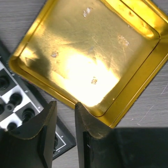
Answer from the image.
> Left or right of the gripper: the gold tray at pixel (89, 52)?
right
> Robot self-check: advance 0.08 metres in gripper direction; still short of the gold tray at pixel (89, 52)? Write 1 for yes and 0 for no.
1
